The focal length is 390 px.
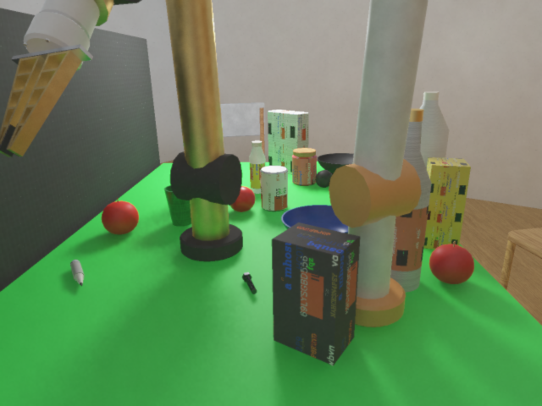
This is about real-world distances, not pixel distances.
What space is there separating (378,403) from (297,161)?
0.89 m

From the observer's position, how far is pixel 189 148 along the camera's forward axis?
2.446 ft

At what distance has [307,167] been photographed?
125.8 cm

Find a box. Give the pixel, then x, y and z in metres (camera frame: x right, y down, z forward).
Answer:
(446,200), at (0.351, -0.004, 0.788)

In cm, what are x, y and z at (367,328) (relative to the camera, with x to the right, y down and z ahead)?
(14.3, 18.5, 58.0)

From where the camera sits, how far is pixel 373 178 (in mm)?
521

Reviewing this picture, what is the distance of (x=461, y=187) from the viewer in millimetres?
773

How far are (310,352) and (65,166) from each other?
28.97 inches

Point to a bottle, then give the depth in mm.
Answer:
(256, 166), 1189 mm

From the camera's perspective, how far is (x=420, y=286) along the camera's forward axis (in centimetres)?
68.9

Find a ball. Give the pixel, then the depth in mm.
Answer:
(323, 178), 1230 mm

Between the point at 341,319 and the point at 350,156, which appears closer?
the point at 341,319

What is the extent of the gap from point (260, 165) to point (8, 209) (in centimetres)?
65.5

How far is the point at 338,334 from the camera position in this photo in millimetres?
503

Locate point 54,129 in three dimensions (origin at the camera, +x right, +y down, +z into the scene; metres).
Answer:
(-0.489, -0.166, 0.891)

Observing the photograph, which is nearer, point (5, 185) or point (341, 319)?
point (341, 319)

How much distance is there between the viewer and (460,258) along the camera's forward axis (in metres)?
0.66

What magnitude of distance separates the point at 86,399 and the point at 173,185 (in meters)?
0.41

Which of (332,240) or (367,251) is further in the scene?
(367,251)

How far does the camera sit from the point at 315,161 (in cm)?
126.9
